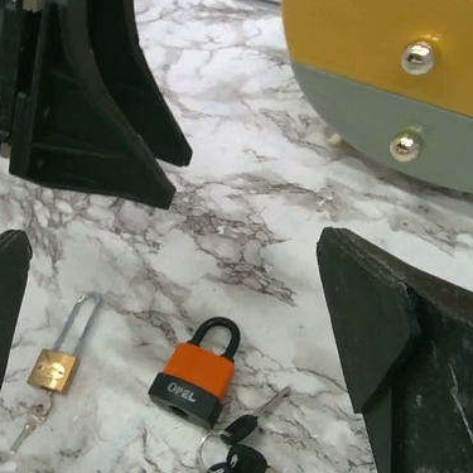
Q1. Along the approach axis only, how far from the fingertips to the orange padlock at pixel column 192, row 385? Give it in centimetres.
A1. Roughly 1.7 cm.

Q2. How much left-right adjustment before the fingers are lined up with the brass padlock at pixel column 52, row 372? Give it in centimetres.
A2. Maybe 9.6 cm left.

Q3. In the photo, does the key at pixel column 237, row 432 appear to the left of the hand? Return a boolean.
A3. False

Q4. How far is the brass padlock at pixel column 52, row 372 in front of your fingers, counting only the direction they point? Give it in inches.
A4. Still 1.5 in.

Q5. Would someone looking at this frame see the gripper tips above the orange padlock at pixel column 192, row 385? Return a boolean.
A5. True.

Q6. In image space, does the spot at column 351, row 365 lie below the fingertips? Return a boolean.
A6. True.

